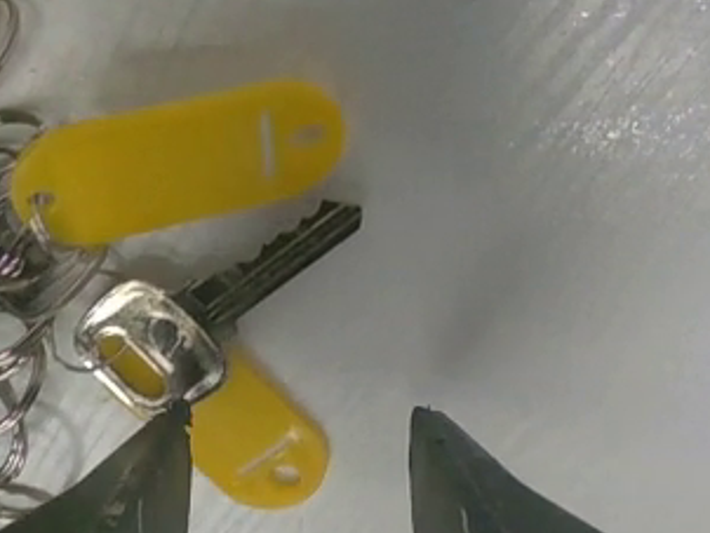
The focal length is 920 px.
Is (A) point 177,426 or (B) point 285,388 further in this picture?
(B) point 285,388

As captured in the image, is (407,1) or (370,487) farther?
(370,487)

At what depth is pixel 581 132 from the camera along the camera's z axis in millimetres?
137

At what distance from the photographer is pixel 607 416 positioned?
6.24 inches

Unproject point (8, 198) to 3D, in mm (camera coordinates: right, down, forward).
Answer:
(-53, -10, 138)

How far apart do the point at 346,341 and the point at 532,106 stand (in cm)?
4.8

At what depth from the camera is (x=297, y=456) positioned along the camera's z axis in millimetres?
161

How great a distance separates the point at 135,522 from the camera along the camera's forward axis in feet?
0.325

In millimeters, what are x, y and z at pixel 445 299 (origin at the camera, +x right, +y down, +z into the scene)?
(14, 6, 149)

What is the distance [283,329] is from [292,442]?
0.022 meters

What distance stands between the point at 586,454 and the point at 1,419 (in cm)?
10.5

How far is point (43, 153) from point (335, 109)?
41mm

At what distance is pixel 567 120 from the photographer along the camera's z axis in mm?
137

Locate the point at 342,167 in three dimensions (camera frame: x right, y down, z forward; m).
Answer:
(-0.002, -0.015, 0.140)

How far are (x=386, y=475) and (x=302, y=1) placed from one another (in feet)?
0.275

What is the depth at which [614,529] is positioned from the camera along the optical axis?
6.68 inches

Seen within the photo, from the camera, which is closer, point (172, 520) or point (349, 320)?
point (172, 520)

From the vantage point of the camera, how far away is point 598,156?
0.139 metres

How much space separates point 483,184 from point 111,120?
55 mm

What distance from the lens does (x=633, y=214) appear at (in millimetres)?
143

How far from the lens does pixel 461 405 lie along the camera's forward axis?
0.518ft
